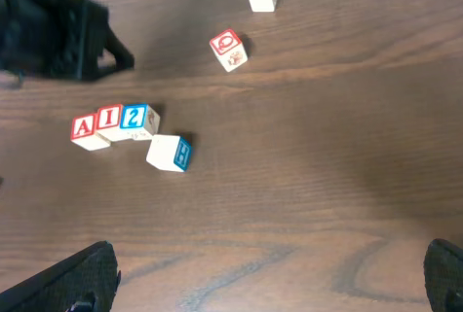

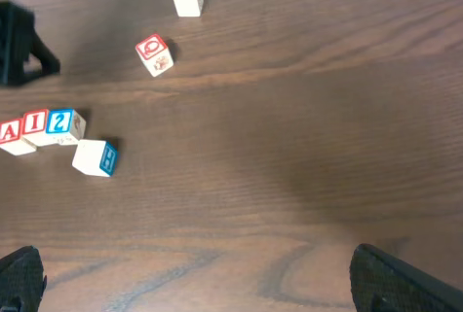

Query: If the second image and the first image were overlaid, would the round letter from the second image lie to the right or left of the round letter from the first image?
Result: Left
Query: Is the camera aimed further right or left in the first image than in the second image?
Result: Left
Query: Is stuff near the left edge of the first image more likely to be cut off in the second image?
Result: Yes
